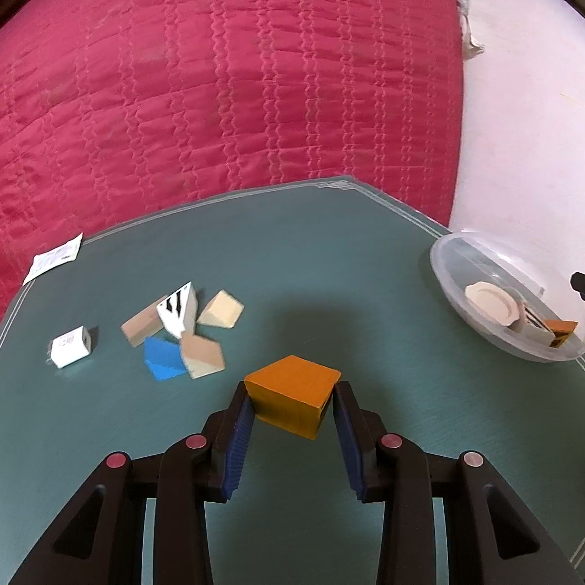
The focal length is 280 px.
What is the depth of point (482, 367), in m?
0.203
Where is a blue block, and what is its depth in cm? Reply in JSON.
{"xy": [163, 358], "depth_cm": 20.2}
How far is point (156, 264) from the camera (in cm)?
34.3
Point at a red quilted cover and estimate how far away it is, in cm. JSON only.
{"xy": [105, 145], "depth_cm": 39.3}
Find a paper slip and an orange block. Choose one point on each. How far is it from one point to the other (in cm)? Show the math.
Paper slip: at (65, 252), depth ≈ 40.4 cm
Orange block: at (290, 390), depth ≈ 9.8 cm
Difference in the image plane ≈ 48.8 cm
Depth difference = 40.4 − 9.8 = 30.6 cm
Total distance = √(difference in the image plane² + depth difference²) = √(48.8² + 30.6²) = 57.6 cm
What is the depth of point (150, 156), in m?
0.458
